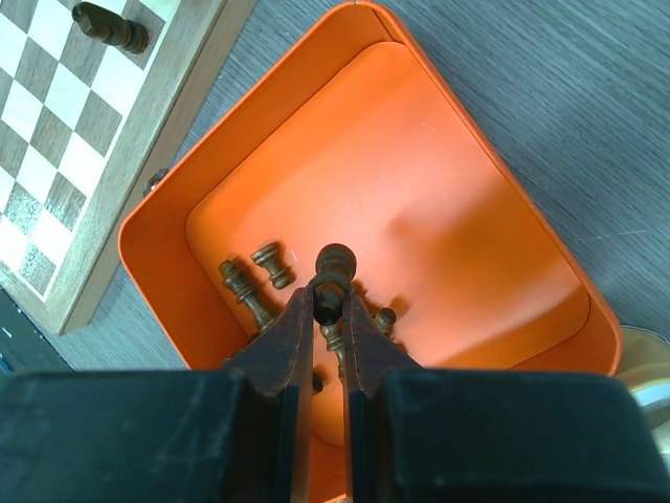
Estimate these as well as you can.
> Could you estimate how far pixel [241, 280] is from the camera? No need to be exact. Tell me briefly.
Looking through the camera, pixel [241, 280] is about 0.25 m away.
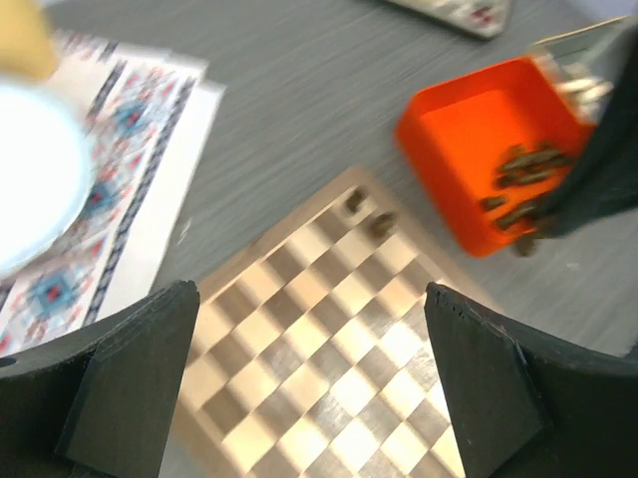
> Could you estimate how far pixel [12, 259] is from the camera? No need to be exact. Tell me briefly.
Looking through the camera, pixel [12, 259] is about 0.31 m away.
